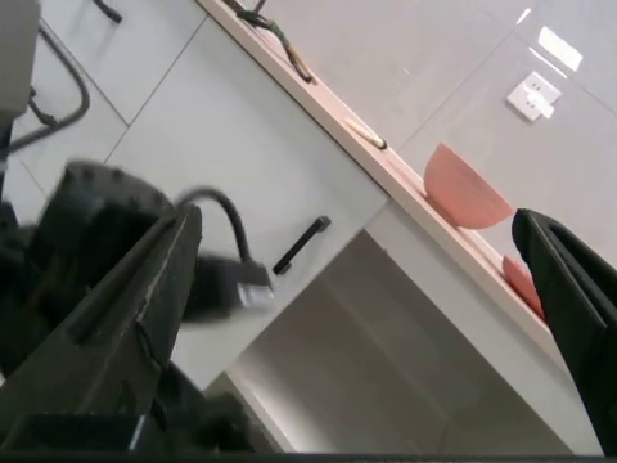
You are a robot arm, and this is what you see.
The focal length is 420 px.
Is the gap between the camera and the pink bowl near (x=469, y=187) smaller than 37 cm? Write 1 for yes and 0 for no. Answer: 0
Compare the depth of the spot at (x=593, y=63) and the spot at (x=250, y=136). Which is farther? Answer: the spot at (x=593, y=63)
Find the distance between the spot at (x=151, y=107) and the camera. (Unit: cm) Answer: around 64.9 cm
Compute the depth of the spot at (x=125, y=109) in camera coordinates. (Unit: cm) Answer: around 67.3 cm
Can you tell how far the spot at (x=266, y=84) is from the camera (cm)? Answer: around 56.0 cm
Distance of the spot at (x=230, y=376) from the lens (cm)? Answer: around 60.0 cm
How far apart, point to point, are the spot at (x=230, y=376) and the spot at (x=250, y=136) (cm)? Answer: around 33.7 cm
